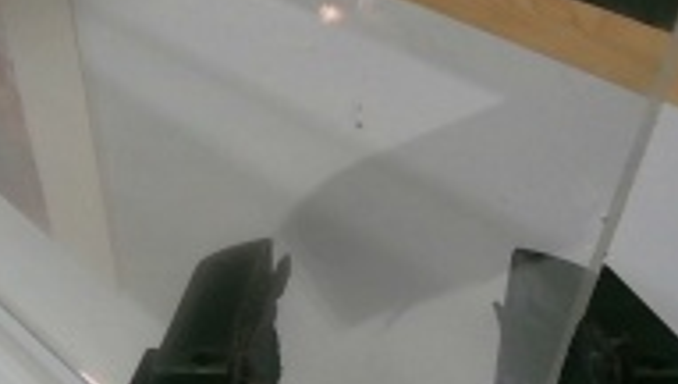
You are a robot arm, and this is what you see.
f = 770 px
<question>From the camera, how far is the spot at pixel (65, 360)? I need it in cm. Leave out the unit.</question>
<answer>22</answer>
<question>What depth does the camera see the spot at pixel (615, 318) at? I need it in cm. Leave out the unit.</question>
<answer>8</answer>
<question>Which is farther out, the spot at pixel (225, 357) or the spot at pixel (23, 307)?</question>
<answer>spot at pixel (23, 307)</answer>
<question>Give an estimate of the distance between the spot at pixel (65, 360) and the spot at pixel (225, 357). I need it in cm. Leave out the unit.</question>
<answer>17</answer>
